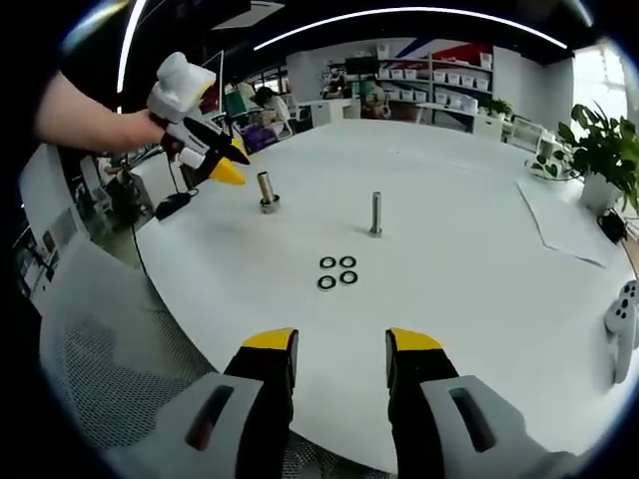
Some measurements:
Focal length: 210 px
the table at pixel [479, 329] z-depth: 15 centimeters
